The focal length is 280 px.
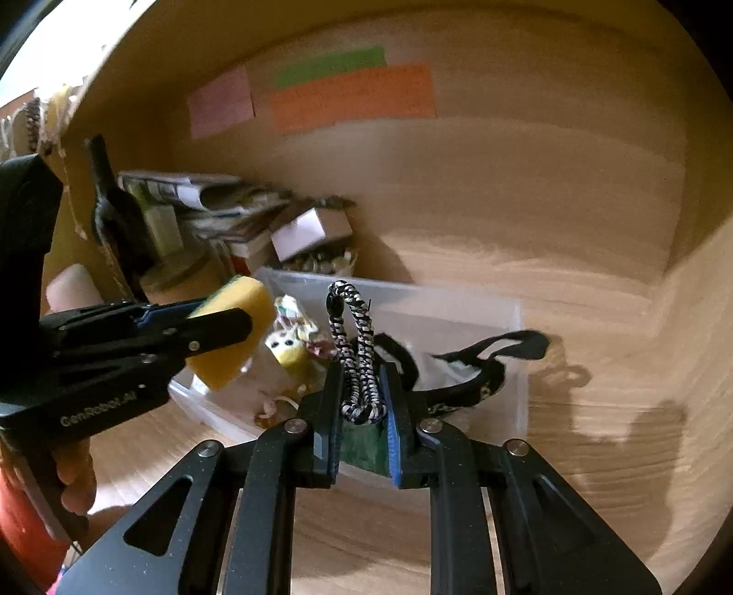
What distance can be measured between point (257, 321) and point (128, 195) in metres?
0.25

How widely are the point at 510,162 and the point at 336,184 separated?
0.667 feet

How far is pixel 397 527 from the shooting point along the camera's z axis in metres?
0.14

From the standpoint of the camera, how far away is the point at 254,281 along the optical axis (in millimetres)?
161

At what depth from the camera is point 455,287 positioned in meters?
0.34

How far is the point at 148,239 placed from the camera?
10.11 inches

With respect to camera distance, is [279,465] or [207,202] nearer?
[279,465]

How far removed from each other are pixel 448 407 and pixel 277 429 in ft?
0.35

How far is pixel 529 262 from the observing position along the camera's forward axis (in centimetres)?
28.2

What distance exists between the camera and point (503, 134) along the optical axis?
21.6 centimetres

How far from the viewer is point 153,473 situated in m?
0.17

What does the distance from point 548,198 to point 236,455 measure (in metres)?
0.32

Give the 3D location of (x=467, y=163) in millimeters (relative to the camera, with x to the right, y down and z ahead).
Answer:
(110, -145, 251)

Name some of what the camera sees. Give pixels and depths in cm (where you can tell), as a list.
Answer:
- small yellow plush (288,348): 23.5 cm
- black strap (485,353): 16.3 cm
- dark bottle (114,206)

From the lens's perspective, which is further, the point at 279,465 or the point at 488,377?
the point at 488,377

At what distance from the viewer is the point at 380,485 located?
0.11 m

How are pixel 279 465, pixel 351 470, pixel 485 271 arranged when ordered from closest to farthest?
pixel 279 465 < pixel 351 470 < pixel 485 271

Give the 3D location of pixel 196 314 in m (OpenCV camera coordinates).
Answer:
(-0.091, 0.006, 0.139)
